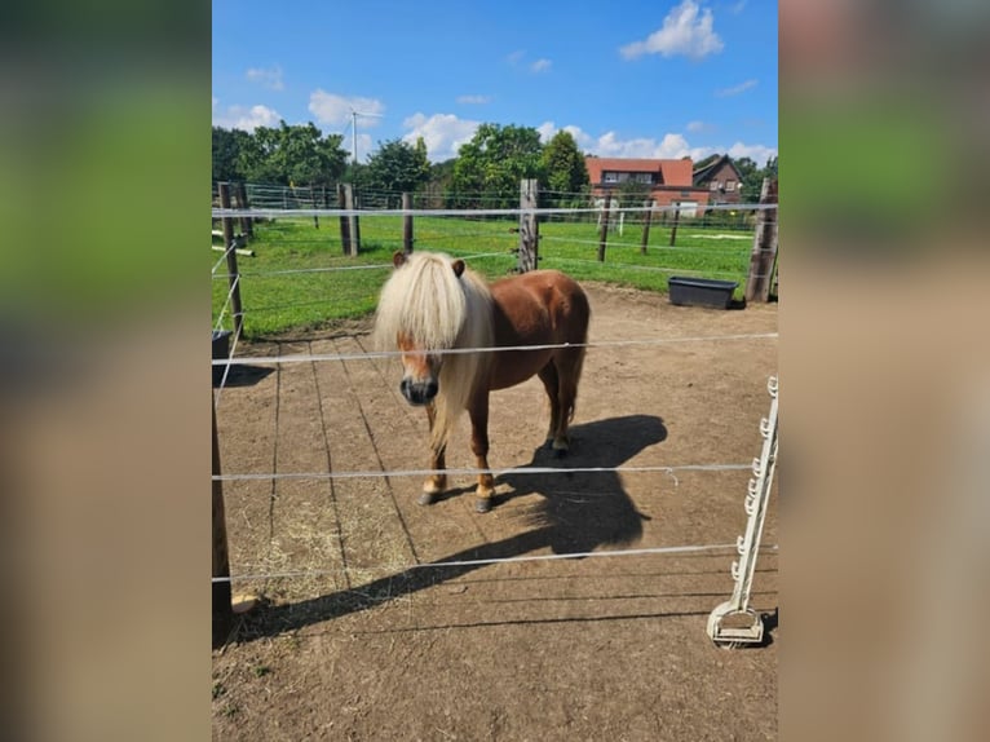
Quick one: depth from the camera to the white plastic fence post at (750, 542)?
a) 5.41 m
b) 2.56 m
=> b
